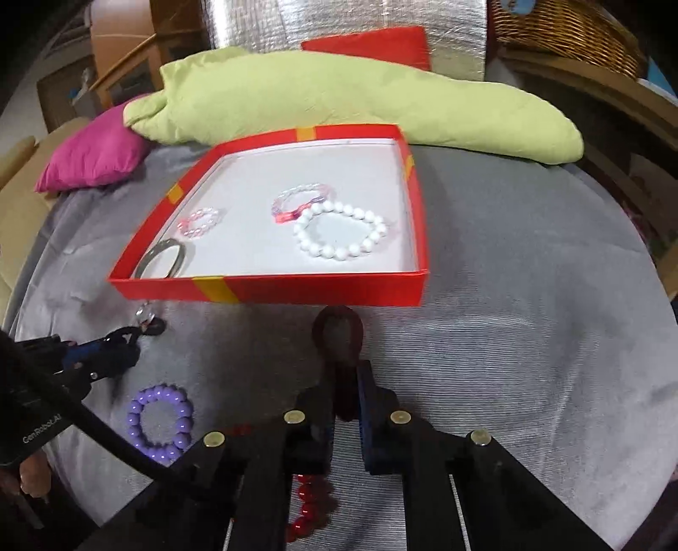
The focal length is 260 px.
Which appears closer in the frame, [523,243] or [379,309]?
[379,309]

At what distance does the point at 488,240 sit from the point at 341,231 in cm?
12.1

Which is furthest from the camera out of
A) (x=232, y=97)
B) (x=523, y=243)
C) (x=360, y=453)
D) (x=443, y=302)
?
(x=232, y=97)

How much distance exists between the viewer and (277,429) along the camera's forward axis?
2.85 inches

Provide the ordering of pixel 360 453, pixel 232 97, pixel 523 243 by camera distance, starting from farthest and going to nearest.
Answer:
pixel 232 97
pixel 523 243
pixel 360 453

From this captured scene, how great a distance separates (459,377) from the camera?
0.410 ft

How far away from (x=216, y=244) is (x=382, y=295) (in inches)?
5.98

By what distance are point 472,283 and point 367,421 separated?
0.12 metres

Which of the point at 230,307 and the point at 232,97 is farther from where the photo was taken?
the point at 232,97

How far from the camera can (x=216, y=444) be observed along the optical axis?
62mm

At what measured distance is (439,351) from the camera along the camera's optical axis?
135mm

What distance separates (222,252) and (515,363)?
227 mm

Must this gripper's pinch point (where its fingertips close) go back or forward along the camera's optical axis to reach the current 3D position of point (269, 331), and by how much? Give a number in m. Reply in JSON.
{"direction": "forward", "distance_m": 0.023}

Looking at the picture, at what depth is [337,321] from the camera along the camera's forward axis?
0.15m

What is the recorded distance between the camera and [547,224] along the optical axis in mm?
200

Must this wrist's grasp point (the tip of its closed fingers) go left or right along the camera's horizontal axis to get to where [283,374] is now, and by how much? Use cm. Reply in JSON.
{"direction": "left", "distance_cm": 3.4}

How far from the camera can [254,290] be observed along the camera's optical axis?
15.2 centimetres

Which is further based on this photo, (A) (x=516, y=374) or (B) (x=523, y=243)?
(B) (x=523, y=243)

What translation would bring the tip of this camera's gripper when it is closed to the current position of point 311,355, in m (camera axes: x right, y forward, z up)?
(-0.019, 0.012, 0.005)

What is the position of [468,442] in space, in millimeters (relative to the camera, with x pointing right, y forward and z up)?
(39, 66, -45)

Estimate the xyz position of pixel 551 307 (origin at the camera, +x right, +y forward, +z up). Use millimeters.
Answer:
(150, 144, -6)

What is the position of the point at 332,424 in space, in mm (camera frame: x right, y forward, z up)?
(-4, 80, -42)

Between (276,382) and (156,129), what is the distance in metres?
0.54

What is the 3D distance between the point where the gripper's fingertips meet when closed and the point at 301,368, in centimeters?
2.5

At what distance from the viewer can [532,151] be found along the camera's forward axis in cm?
26.5

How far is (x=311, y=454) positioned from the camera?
6.8cm

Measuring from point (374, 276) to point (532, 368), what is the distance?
0.11m
